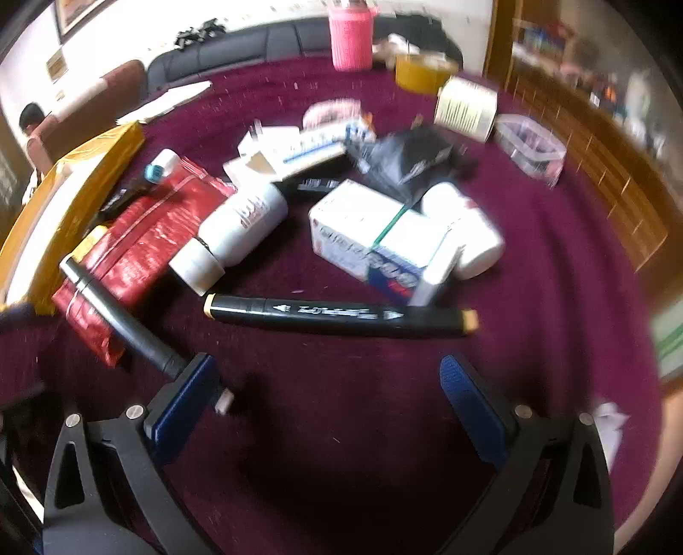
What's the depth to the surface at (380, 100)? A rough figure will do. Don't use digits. twenty-eight centimetres
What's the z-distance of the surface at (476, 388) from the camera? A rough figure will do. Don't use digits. eight centimetres
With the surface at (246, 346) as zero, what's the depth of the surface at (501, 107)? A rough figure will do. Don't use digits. sixteen centimetres
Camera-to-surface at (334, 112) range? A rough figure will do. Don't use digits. twenty centimetres
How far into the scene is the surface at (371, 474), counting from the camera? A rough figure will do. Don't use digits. ten centimetres
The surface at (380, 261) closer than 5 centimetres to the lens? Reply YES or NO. NO
